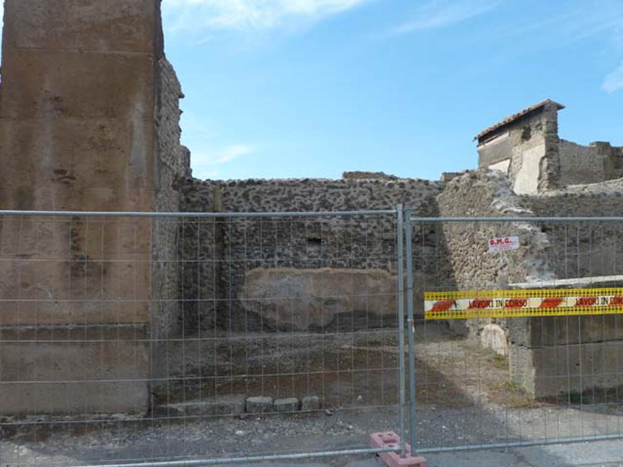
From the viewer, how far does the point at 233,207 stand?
38.1 ft

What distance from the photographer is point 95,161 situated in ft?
20.1

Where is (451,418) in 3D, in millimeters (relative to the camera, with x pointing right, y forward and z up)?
(1546, 5656, -2045)

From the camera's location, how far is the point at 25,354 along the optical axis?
5855 millimetres

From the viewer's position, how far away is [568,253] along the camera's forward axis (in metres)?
11.5

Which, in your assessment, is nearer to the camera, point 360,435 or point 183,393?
point 360,435

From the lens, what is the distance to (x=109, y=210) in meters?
6.05

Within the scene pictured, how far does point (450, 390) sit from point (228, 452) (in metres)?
3.17

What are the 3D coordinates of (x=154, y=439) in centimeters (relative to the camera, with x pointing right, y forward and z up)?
(-160, 518, -210)

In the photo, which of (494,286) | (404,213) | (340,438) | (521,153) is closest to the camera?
(404,213)

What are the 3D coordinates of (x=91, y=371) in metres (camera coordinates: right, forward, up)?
(-2.54, 5.91, -1.59)

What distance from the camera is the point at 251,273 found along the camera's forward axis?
11.2m

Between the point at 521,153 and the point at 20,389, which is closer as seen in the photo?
the point at 20,389

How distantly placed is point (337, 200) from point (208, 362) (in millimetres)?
5114

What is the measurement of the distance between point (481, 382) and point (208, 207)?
6.98 m

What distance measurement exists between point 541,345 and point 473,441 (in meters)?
1.76

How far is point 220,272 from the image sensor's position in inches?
448

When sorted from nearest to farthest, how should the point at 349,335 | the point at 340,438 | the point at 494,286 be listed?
the point at 340,438 < the point at 494,286 < the point at 349,335

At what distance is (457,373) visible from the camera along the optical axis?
739 cm

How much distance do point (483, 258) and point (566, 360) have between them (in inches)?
132

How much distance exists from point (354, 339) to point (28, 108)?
6719 mm

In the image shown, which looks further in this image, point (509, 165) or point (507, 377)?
point (509, 165)

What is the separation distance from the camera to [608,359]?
6.29 m
